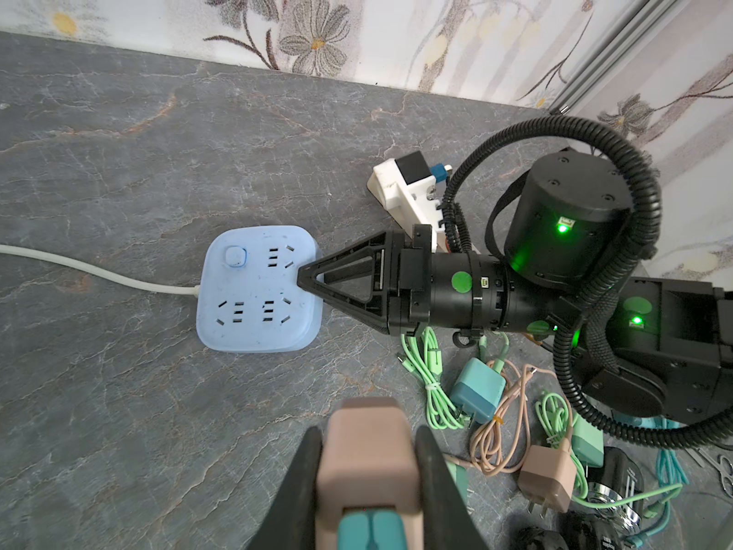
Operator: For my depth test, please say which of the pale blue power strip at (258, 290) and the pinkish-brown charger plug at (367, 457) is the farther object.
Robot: the pale blue power strip
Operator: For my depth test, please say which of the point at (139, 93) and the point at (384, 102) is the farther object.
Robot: the point at (384, 102)
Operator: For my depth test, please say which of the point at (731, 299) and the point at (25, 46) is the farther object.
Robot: the point at (25, 46)
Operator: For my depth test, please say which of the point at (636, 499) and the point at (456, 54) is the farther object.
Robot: the point at (456, 54)
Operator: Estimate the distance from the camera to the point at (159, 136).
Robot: 322 millimeters
